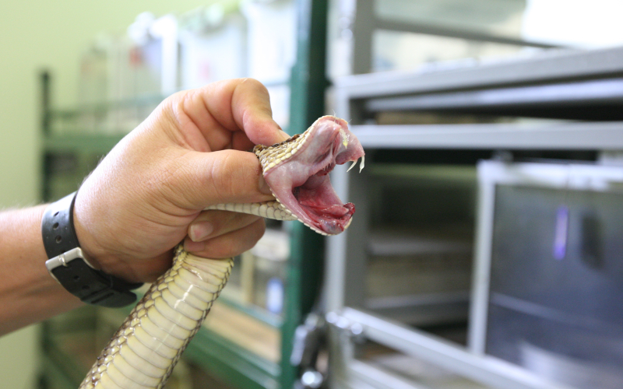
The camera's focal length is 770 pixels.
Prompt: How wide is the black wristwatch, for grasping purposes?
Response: Something like 2.0 cm.

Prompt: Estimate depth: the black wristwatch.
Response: 39.0 cm from the camera.

